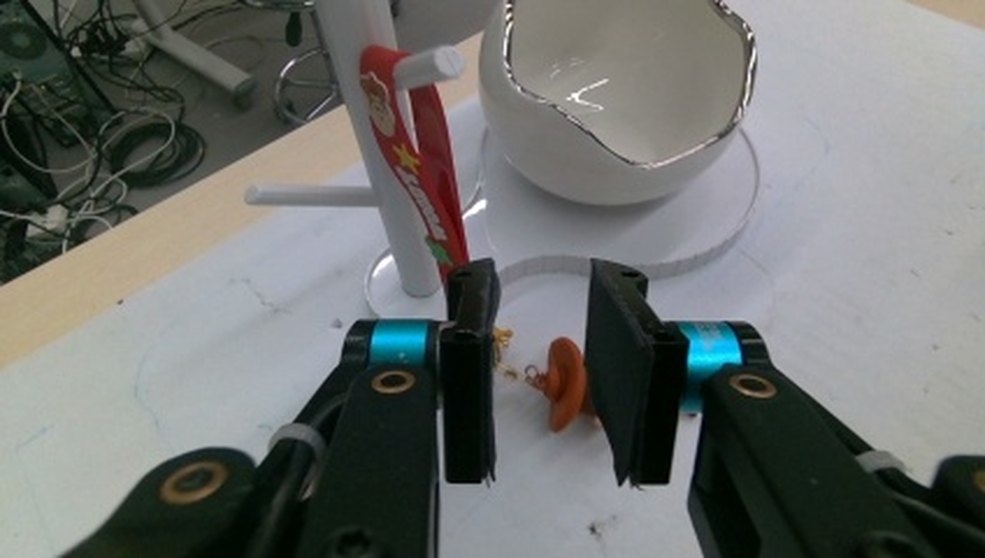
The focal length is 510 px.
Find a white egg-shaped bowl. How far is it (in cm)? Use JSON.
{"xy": [616, 77], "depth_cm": 29.3}
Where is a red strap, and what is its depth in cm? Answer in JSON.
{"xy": [421, 168], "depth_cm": 15.2}
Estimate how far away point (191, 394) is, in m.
0.242
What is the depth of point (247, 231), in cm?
29.7
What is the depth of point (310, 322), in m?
0.262
